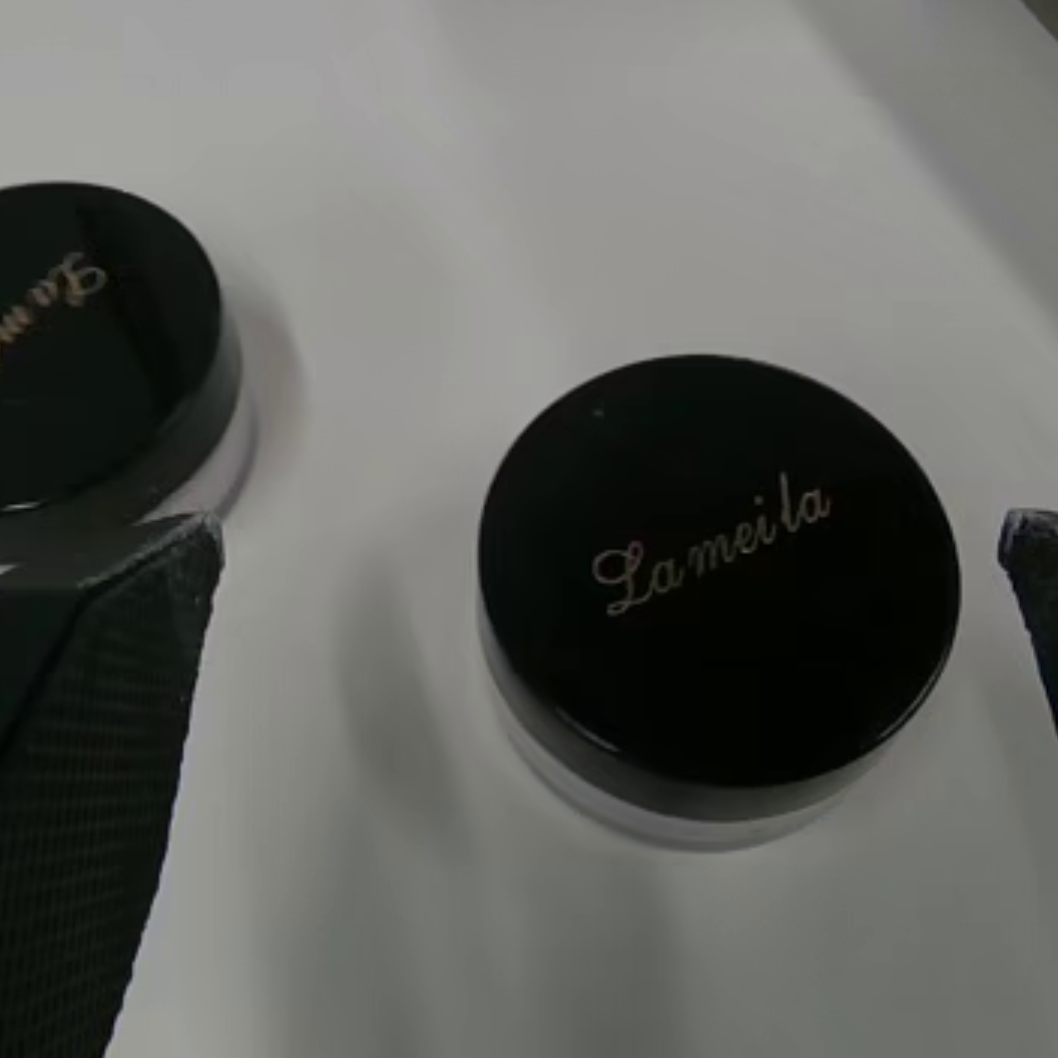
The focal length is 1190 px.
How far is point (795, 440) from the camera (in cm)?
13.4
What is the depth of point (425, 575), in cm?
16.1
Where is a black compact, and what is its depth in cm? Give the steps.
Position in the image: (725, 581)
Edges: (535, 423), (870, 759)
Apparent span = √((870 − 535)² + (759 − 423)²) = 474 px
Actual span ≈ 5.1 cm
Depth = focal length × actual span / apparent span = 1190 × 5.1 / 474 = 12.8 cm
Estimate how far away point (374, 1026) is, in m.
0.131
